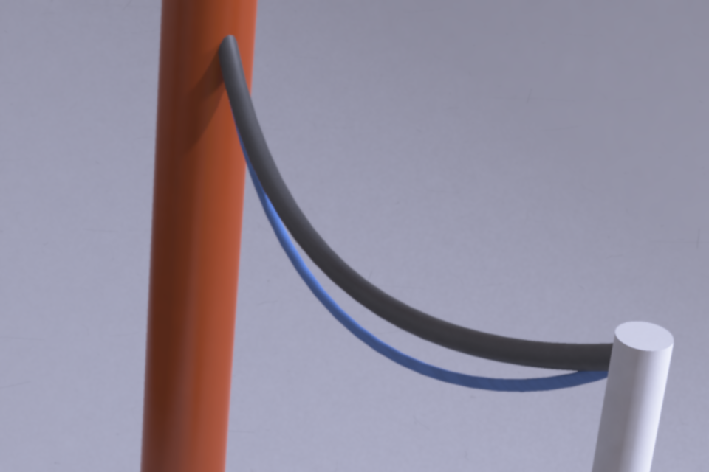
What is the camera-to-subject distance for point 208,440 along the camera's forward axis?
2.141 ft

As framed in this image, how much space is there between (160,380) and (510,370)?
288 millimetres

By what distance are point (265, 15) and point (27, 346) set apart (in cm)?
43.4

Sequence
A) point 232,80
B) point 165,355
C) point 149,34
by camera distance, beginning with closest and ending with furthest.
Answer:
point 232,80 < point 165,355 < point 149,34

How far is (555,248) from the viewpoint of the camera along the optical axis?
100.9cm

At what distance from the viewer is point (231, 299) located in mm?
634

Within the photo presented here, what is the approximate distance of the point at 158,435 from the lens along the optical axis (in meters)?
0.651

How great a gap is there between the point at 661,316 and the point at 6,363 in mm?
309

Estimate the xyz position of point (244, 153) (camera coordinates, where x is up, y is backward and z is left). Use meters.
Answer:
(0.024, -0.587, 0.032)

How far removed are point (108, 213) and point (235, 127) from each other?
0.407 metres

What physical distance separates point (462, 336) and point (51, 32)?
757 millimetres

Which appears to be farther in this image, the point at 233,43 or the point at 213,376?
the point at 213,376

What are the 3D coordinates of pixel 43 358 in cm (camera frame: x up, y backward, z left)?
(-5.3, -87.3, 13.5)

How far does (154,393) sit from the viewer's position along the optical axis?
0.646 metres

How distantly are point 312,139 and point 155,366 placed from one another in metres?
0.471

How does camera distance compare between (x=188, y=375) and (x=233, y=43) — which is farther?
(x=188, y=375)

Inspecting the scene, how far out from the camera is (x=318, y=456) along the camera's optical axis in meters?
0.824

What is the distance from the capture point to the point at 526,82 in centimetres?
120.0

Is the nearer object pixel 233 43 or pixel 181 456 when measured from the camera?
pixel 233 43

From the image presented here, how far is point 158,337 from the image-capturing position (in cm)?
63.6

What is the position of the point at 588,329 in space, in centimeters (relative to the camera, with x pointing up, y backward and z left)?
(-4.4, -93.8, -10.9)

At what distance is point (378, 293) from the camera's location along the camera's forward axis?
531 millimetres

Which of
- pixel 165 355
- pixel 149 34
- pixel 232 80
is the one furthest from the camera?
pixel 149 34
